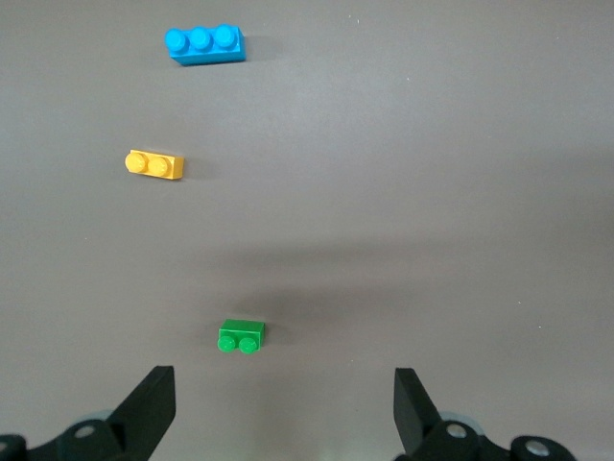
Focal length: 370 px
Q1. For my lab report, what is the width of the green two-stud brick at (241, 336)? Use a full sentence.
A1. The green two-stud brick at (241, 336) is approximately 2.7 inches in width.

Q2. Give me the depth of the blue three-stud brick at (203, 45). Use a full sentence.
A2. The distance between the lens and the blue three-stud brick at (203, 45) is 18.5 inches.

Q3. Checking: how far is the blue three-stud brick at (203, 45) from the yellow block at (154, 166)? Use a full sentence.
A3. The Euclidean distance from the blue three-stud brick at (203, 45) to the yellow block at (154, 166) measures 6.7 inches.

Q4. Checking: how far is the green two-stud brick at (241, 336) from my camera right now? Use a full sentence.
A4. Along the camera's viewing axis, the green two-stud brick at (241, 336) is 21.8 inches out.

